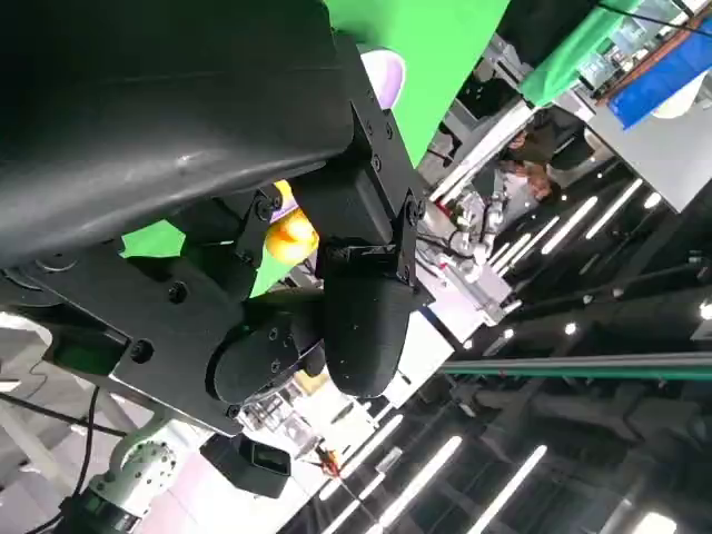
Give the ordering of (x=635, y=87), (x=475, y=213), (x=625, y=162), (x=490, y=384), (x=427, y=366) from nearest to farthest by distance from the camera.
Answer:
(x=635, y=87) < (x=625, y=162) < (x=475, y=213) < (x=427, y=366) < (x=490, y=384)

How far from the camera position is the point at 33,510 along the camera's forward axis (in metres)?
2.762

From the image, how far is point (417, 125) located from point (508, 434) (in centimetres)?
431.7

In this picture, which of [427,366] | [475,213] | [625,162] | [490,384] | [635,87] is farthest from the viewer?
[490,384]

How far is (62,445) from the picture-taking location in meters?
2.725

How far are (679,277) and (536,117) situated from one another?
7.980ft

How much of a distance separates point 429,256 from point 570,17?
2061 mm

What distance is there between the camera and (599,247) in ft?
18.987

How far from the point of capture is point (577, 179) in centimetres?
612.6

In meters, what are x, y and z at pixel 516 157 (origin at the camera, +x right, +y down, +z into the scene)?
(1.019, -0.737, 2.883)

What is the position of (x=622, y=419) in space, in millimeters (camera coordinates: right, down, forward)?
(1986, 1160, 3310)

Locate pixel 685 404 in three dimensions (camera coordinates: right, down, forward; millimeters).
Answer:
(2242, 944, 2999)

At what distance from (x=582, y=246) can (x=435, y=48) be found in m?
6.128

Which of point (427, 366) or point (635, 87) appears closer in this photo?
point (635, 87)

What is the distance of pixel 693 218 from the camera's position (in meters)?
4.499

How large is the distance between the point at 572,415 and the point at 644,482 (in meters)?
0.988

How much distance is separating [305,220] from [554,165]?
9.857 ft

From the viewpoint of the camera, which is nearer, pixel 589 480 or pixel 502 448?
pixel 589 480

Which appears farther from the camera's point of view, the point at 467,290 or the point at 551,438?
the point at 551,438

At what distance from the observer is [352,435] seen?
2332 mm

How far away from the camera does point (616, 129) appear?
3.997ft

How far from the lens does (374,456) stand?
5676 mm

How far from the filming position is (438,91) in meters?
0.572
